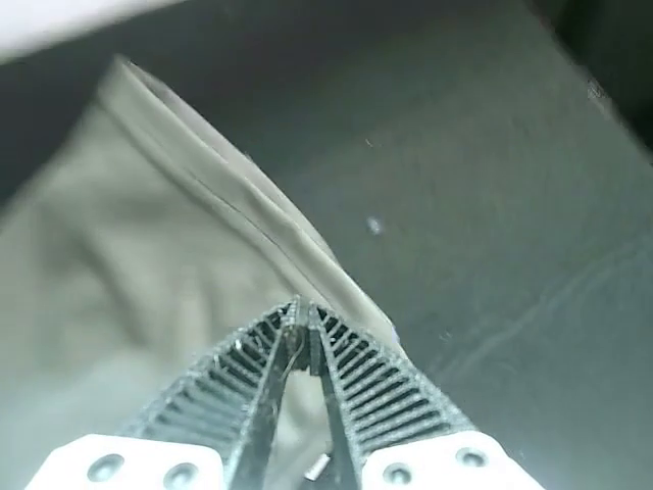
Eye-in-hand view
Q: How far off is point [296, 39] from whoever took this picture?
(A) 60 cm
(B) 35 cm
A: B
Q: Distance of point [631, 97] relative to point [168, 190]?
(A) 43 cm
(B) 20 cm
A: A
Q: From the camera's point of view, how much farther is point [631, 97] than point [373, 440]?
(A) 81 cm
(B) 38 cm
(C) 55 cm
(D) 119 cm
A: B
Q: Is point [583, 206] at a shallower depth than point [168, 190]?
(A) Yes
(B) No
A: B
